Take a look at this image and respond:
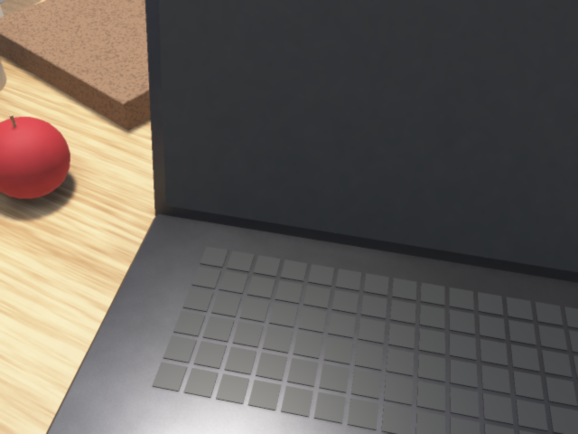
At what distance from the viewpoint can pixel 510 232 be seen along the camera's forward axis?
394 mm

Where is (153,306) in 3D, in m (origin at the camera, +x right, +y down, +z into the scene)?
(-0.088, 0.058, 0.377)

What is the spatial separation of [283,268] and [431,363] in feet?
0.380

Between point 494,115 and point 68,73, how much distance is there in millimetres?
384

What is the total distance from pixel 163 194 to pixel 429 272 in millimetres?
199

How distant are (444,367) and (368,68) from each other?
0.614ft

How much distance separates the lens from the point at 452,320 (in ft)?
1.237

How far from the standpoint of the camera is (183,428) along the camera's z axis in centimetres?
32.0

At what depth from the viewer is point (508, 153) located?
36.6 cm

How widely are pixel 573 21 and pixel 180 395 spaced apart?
304mm

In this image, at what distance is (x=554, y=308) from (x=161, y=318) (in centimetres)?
25.8

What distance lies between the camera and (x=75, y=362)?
360 millimetres

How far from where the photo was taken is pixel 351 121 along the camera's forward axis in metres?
0.373

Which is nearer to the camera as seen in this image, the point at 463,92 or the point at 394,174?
the point at 463,92

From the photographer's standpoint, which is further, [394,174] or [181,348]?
[394,174]

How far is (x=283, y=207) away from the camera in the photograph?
0.414 m

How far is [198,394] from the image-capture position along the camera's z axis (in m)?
0.334

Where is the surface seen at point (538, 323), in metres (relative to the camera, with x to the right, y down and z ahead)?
(0.163, 0.069, 0.379)

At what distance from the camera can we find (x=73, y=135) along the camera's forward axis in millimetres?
519

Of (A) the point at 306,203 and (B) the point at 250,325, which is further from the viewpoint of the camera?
(A) the point at 306,203

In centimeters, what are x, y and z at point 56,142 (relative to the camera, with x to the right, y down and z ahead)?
(-17.5, -5.6, 43.8)
